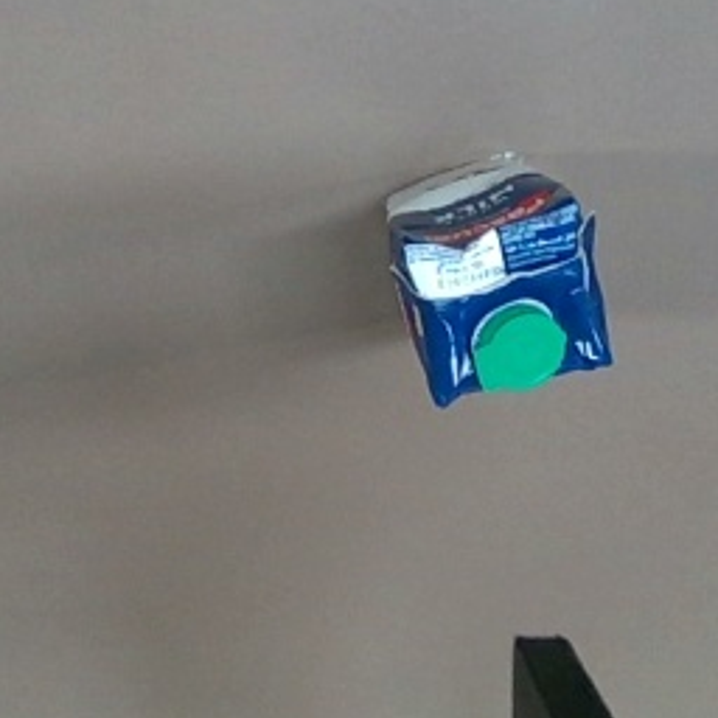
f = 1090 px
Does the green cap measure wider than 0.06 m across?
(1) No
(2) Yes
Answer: 1
